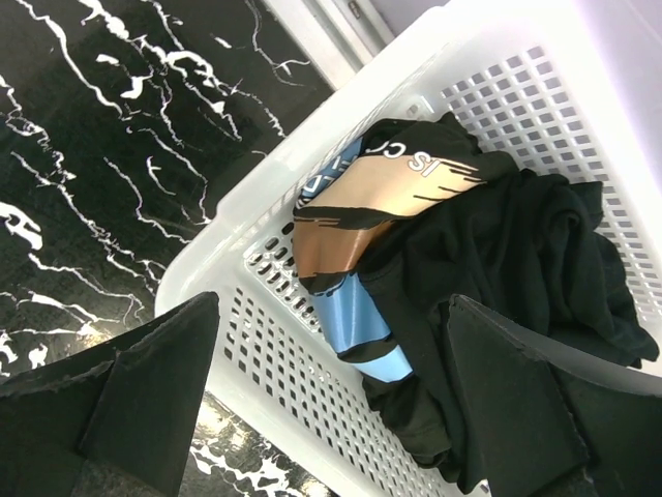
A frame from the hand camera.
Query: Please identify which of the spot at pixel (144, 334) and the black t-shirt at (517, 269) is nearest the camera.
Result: The spot at pixel (144, 334).
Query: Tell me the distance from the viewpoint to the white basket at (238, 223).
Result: Approximately 17.6 cm.
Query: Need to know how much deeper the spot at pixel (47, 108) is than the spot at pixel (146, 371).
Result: Approximately 14.2 cm.
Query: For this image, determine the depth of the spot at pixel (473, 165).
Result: Approximately 24.6 cm.
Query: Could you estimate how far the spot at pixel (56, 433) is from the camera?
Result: Approximately 6.4 cm.
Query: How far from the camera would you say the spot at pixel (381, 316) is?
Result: Approximately 24.5 cm.
